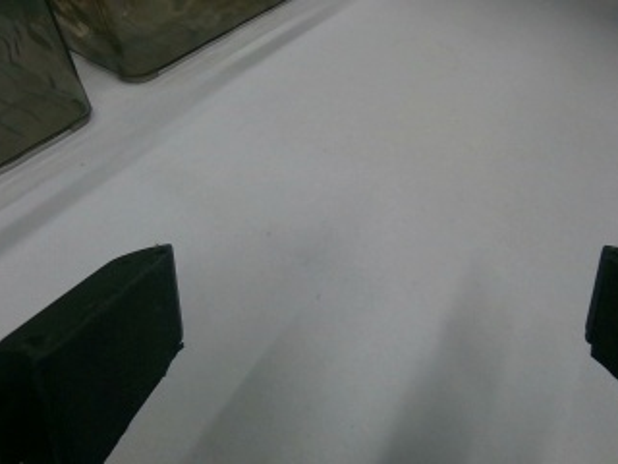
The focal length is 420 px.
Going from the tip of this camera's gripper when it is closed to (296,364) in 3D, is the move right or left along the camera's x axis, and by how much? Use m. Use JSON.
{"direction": "left", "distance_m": 0.023}

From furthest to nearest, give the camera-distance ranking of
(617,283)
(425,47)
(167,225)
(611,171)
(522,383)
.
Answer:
(425,47) → (611,171) → (167,225) → (522,383) → (617,283)

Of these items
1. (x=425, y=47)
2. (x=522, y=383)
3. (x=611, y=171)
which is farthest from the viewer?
(x=425, y=47)

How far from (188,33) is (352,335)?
0.17 metres

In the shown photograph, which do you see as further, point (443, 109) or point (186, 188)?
point (443, 109)

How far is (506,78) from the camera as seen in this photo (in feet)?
0.77

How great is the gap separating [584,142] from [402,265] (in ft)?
0.44

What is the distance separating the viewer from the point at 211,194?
167mm

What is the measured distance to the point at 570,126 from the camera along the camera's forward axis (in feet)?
0.69

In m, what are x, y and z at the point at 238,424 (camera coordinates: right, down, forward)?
(-0.019, 0.053, 0.117)

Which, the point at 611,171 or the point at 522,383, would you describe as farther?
the point at 611,171

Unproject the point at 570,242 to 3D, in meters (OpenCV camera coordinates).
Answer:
(0.107, 0.004, 0.162)

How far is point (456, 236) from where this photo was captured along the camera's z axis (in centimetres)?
16.1

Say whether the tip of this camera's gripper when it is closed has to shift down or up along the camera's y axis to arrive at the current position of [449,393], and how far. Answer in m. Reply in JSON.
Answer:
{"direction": "down", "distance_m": 0.042}

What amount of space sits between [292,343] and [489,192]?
109mm

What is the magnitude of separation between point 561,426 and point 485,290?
1.87 inches

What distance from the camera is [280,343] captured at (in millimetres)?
131

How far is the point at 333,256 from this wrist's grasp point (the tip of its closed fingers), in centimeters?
4.1

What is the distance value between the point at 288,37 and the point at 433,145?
0.11m

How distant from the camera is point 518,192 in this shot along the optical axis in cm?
17.8

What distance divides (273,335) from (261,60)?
155mm

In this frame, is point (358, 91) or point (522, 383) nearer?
point (522, 383)

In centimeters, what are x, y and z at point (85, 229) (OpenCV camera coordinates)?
(-7.8, -0.1, 15.4)

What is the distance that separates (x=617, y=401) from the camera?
124 millimetres

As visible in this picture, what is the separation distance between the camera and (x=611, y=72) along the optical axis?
249mm

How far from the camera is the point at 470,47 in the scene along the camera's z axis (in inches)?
9.99

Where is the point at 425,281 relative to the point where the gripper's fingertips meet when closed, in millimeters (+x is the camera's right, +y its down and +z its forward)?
(22, 10, 35)
